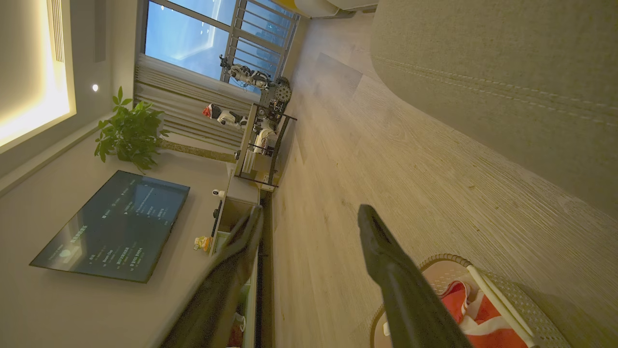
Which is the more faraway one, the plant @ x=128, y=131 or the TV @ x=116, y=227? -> the plant
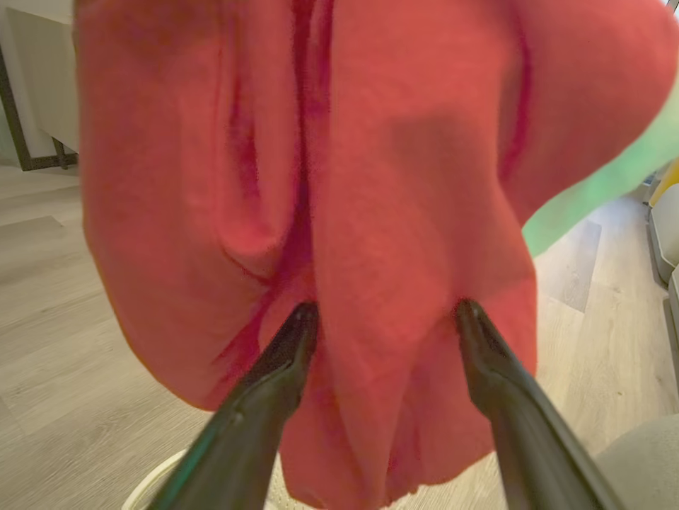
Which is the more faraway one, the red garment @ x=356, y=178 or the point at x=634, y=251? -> the point at x=634, y=251
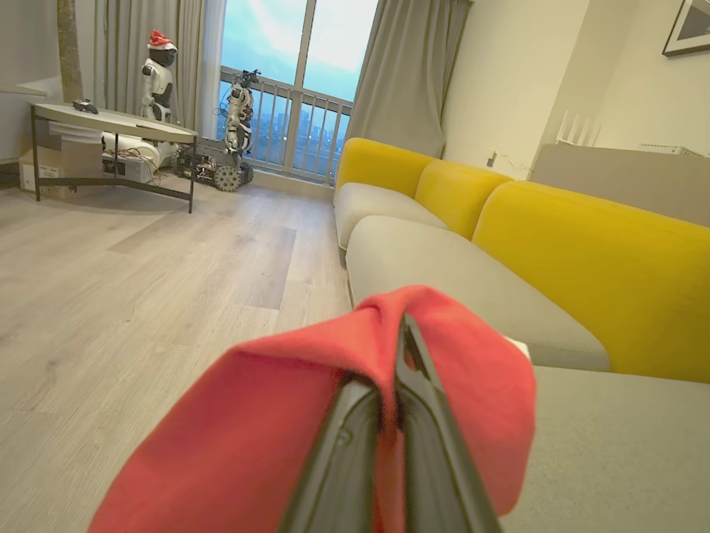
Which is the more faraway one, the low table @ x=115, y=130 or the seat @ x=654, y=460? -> the low table
